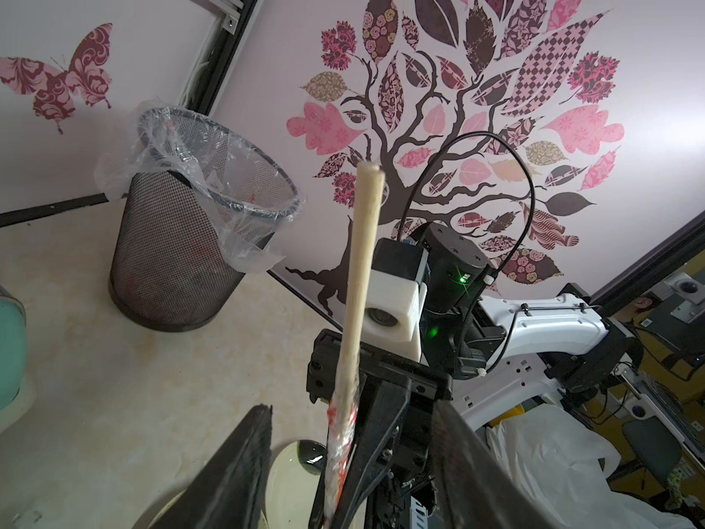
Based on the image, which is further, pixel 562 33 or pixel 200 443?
pixel 562 33

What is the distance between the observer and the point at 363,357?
21.4cm

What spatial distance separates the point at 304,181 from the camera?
750 mm

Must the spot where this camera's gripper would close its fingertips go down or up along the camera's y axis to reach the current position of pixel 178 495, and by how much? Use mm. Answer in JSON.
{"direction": "down", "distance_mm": 206}

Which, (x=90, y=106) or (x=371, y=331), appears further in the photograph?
(x=90, y=106)

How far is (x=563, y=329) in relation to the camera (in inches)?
14.17

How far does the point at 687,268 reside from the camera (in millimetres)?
661

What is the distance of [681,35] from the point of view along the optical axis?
1.740 feet

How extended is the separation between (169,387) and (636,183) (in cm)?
95.0

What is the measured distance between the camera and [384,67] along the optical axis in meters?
0.63

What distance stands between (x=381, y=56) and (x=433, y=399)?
0.66m

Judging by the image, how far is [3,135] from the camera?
1.371 feet

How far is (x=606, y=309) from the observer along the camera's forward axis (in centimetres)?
70.8

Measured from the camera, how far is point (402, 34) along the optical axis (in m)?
0.60

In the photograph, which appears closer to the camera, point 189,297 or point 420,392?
point 420,392

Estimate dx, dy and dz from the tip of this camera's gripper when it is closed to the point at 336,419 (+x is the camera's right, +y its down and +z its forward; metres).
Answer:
(-0.005, 0.004, 0.010)

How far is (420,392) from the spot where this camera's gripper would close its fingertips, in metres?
0.13

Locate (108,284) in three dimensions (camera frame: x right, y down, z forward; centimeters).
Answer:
(-39.8, 3.1, 47.8)

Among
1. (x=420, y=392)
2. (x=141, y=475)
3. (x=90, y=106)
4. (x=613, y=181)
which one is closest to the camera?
(x=420, y=392)

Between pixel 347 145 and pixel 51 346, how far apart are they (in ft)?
2.02

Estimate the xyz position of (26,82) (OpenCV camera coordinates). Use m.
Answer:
(-0.465, -0.243, 0.406)

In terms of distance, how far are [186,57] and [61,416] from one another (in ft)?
2.10

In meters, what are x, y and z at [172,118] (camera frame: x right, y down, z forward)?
(-0.270, -0.205, 0.432)

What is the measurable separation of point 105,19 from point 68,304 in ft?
1.35

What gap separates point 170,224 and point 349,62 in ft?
1.65

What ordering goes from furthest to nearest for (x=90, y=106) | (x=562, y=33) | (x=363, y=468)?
(x=562, y=33) → (x=90, y=106) → (x=363, y=468)

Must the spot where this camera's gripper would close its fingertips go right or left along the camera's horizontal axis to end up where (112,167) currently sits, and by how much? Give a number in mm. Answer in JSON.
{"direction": "left", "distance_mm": 284}
